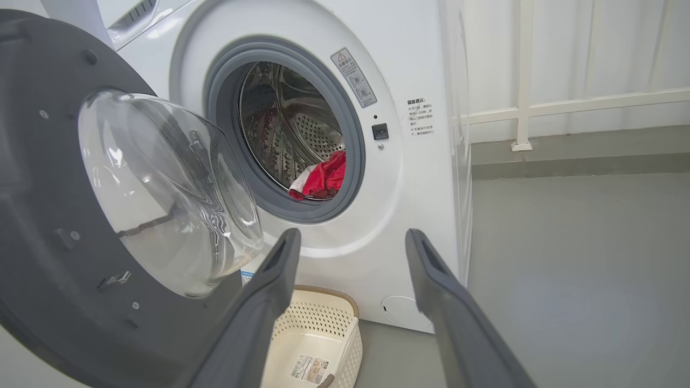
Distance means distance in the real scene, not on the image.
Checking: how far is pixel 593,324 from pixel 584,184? 0.538 meters
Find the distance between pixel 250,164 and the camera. 0.561 meters
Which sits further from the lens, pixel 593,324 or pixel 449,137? Pixel 593,324
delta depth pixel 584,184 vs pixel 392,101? 0.480 meters
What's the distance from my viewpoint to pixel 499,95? 0.909 meters
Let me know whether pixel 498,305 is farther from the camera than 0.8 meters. No
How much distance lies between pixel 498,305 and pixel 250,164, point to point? 0.614 meters
